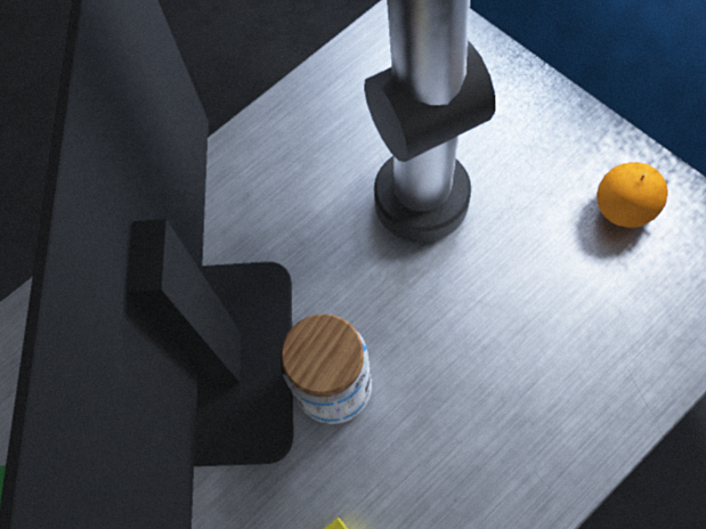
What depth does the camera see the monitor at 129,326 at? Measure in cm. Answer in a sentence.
In camera coordinates, the monitor at 129,326 has a depth of 48.9 cm.
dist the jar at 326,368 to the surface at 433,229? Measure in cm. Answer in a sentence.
From the jar at 326,368 to the surface at 433,229 it is 22.7 cm.
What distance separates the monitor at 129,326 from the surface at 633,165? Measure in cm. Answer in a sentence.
The distance from the monitor at 129,326 to the surface at 633,165 is 53.7 cm.
